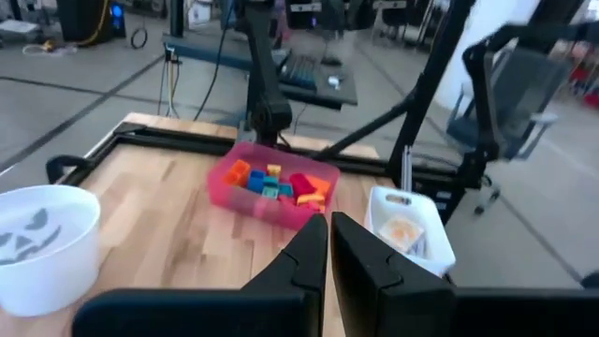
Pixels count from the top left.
| which farther pixel <178, 50> vs pixel <577, 247> | pixel <577, 247> |
| depth at pixel <105, 125> | 2.43 m |
| proximity winner pixel <528, 135> vs pixel <75, 234> | pixel <75, 234> |
| measured depth of pixel <72, 205> | 0.44 m |
